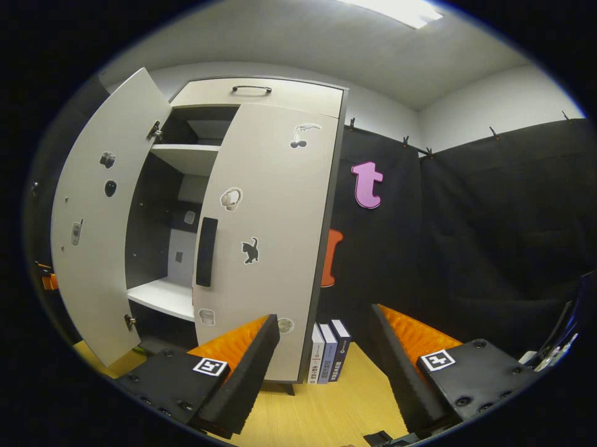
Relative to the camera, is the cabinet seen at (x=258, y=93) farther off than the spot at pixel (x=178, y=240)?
nope
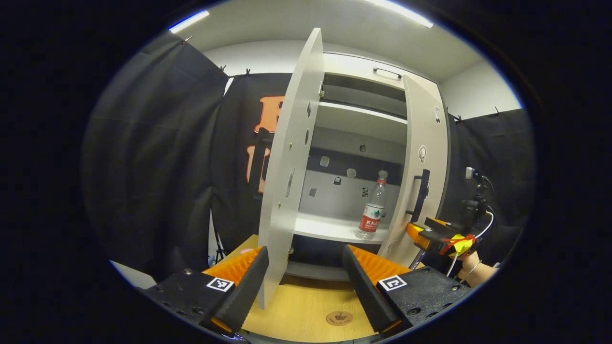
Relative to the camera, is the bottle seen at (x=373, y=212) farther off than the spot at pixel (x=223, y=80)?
nope
